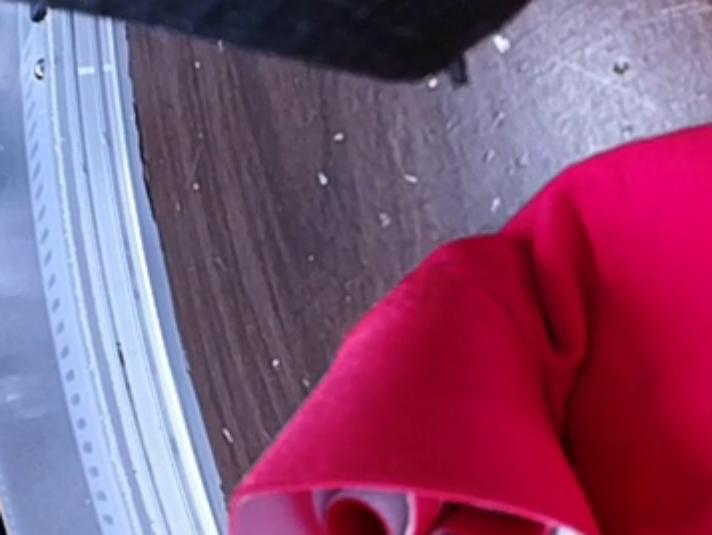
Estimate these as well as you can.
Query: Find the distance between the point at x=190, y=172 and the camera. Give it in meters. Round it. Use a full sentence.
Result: From where the picture was taken, the point at x=190, y=172 is about 0.19 m away.
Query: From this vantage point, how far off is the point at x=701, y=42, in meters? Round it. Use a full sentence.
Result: Relative to the camera, the point at x=701, y=42 sits at a depth of 0.08 m.
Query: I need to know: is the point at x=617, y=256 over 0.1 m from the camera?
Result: No.
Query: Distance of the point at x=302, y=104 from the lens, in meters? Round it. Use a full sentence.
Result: The point at x=302, y=104 sits 0.14 m from the camera.
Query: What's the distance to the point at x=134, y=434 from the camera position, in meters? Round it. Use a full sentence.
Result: The point at x=134, y=434 has a depth from the camera of 0.24 m.
